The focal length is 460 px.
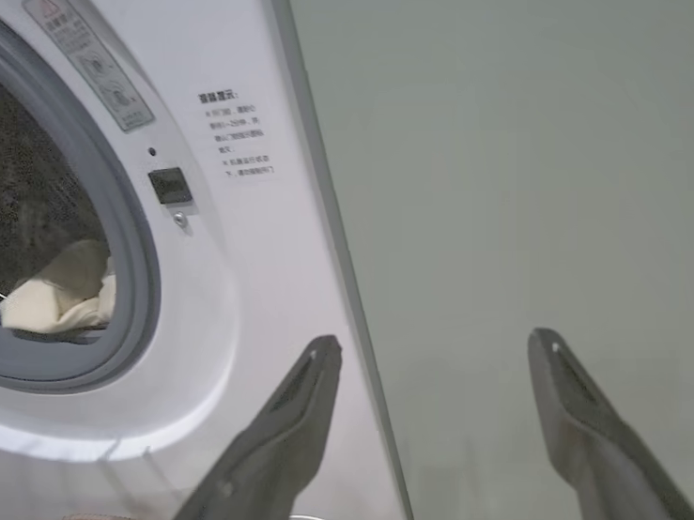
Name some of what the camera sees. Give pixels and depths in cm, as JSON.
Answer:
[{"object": "washing machine", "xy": [251, 279], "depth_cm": 32.7}]

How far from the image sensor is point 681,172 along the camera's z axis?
229 mm

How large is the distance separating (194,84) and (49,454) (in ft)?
1.411

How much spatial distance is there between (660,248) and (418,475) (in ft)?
0.919

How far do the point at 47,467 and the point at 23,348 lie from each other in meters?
0.128

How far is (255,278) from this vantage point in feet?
1.066

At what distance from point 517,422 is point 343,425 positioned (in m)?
0.144

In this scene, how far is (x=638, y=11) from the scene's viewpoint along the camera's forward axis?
201 mm

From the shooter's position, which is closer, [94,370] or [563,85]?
[563,85]

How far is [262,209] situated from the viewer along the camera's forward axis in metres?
0.297

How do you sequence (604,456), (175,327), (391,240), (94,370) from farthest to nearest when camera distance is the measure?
(94,370), (175,327), (391,240), (604,456)

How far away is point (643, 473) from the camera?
0.203ft

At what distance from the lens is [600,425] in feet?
0.237

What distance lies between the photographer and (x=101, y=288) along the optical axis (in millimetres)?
504

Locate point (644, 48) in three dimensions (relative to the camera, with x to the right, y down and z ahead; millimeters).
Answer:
(145, -105, 207)

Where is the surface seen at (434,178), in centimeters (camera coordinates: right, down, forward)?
(5.0, -4.6, 26.3)

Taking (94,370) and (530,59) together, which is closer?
(530,59)

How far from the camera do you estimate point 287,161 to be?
0.279 metres
